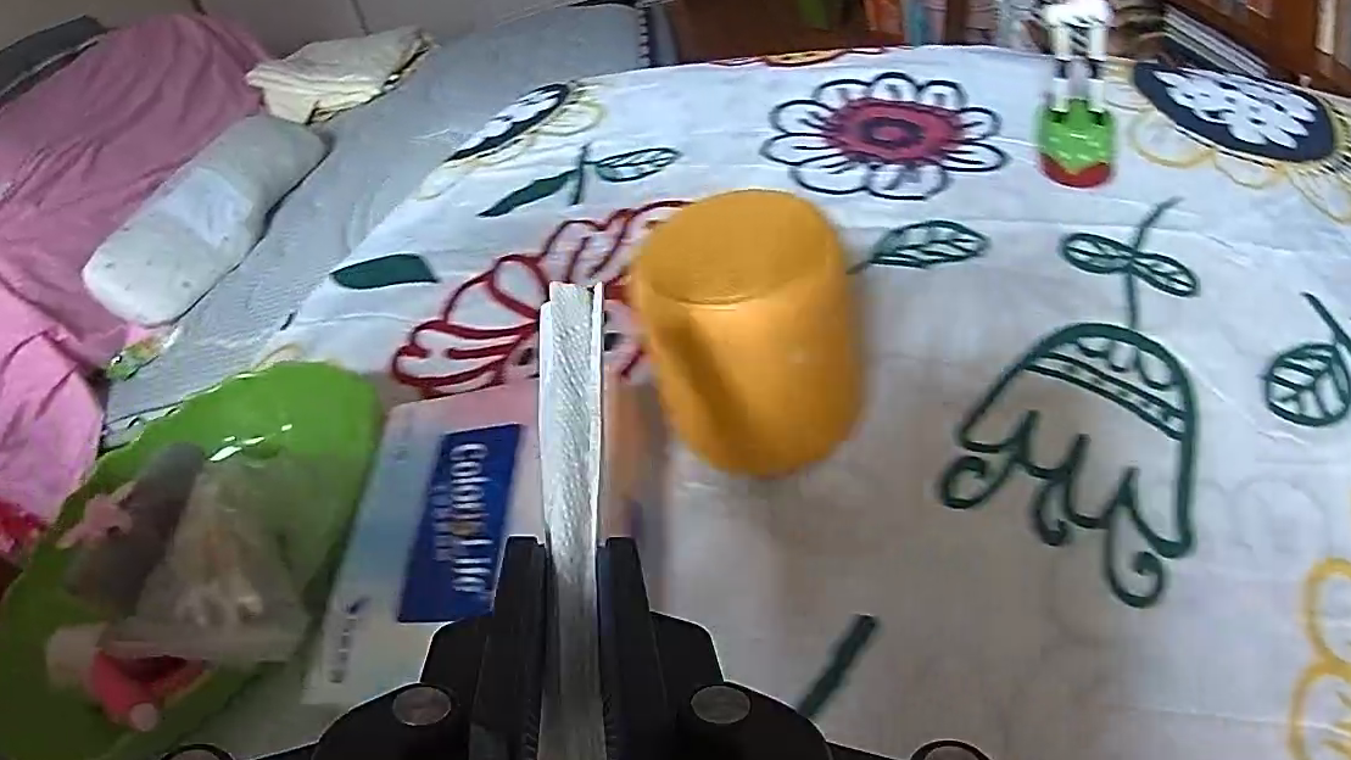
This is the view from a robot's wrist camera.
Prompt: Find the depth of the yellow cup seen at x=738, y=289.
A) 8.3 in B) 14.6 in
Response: A

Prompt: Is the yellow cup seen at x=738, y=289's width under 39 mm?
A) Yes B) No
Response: B

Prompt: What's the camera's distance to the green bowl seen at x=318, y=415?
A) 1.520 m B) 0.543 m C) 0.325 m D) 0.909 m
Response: C

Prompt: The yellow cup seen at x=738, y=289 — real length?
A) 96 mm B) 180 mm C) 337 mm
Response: A

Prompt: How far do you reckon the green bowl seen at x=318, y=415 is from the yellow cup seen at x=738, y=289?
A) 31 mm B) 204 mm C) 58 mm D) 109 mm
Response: B

